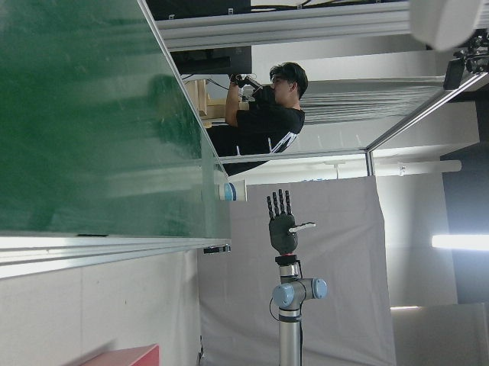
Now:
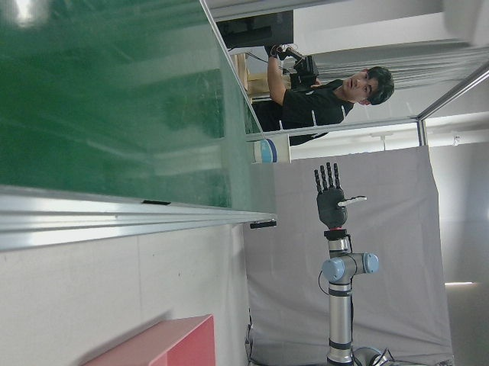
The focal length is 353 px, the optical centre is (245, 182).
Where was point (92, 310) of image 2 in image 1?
[25, 342]
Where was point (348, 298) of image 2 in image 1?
[297, 324]
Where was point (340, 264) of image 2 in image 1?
[290, 289]
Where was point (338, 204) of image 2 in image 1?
[289, 230]
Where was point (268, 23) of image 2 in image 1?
[227, 53]
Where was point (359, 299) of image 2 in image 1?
[309, 324]
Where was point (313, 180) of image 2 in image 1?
[266, 206]
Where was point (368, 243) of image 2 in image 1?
[320, 269]
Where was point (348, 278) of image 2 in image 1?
[298, 304]
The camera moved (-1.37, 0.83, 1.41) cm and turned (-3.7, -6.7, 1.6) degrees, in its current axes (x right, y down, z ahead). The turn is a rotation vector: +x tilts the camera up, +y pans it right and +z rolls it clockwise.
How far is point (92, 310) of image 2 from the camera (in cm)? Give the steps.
In image 1: (25, 342)
Lens distortion: small
With the camera's turn undone = (25, 342) rotated by (3.7, 6.7, -1.6) degrees = (87, 312)
Disparity in x = 87 − 92 = -5 px, too small to triangulate
Depth ≈ 48.8 cm
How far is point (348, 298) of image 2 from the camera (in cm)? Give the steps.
In image 1: (297, 324)
Lens distortion: small
With the camera's turn undone = (297, 324) rotated by (3.7, 6.7, -1.6) degrees = (342, 299)
Disparity in x = 342 − 348 = -6 px, too small to triangulate
Depth ≈ 123.6 cm
